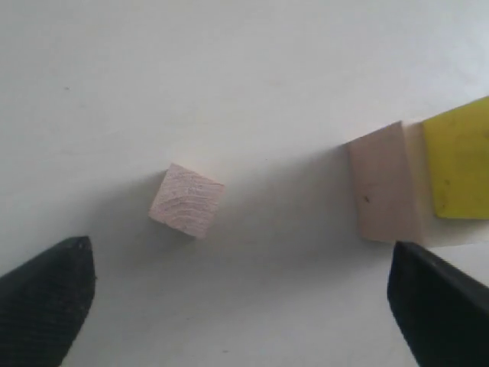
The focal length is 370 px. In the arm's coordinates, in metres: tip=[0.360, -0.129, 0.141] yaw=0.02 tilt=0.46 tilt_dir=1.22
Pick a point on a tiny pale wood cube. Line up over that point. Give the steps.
Tiny pale wood cube: at (184, 206)
Where the gripper would land: (211, 229)
Offset right in the image ≈ -0.018 m
Offset up in the image ≈ 0.015 m
Image right, in the arm's axes = (cos(yaw), sin(yaw)) = (cos(0.02), sin(0.02)) = (1.000, 0.020)
Image up, in the arm's axes = (-sin(yaw), cos(yaw)) = (-0.020, 1.000)
Move = offset right · image right + offset up · image up = -0.018 · (1.000, 0.020) + 0.015 · (-0.020, 1.000) = (-0.018, 0.015) m
Goal = tip + move = (0.360, -0.129) + (-0.018, 0.015) = (0.342, -0.114) m
Length of the move = √((-0.018)² + 0.015²) = 0.023 m
Lined up before moving (within 0.02 m)? 0.023 ≥ 0.02, so no
